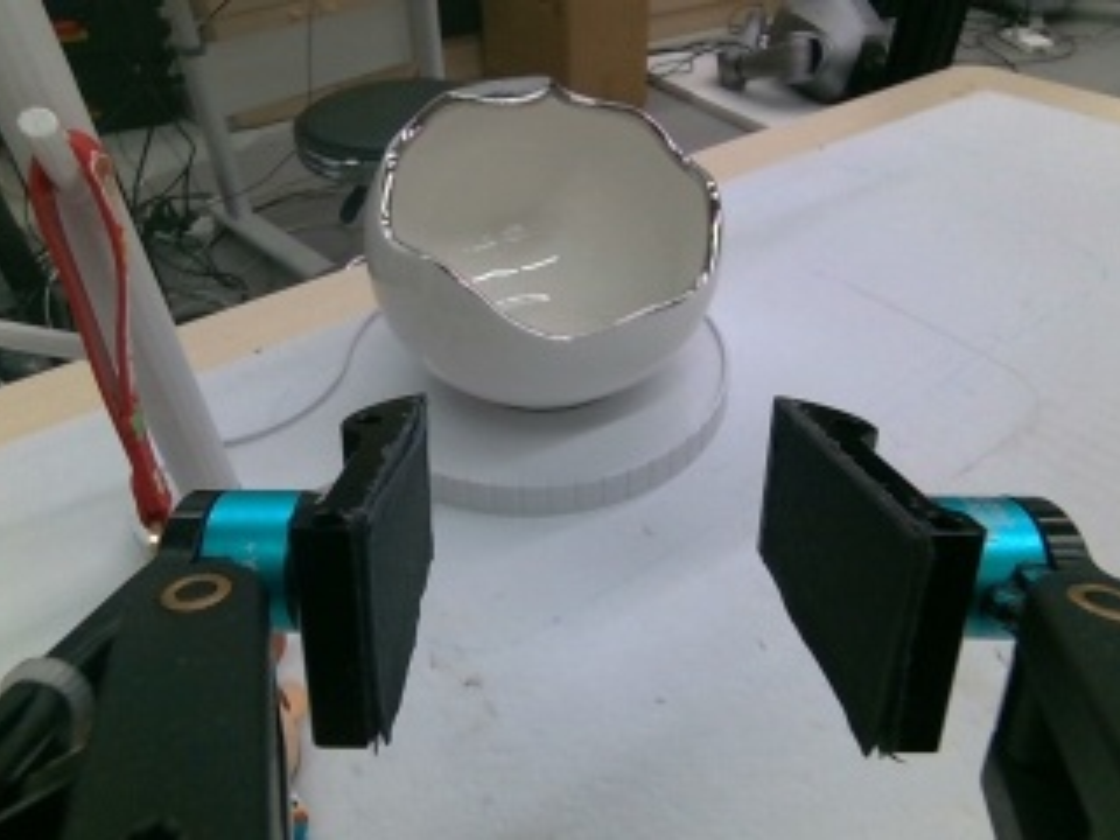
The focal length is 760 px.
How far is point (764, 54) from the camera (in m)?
2.310
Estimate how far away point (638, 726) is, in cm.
22.0
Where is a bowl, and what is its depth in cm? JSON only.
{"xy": [544, 264], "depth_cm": 33.7}
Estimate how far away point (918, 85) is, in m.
0.668
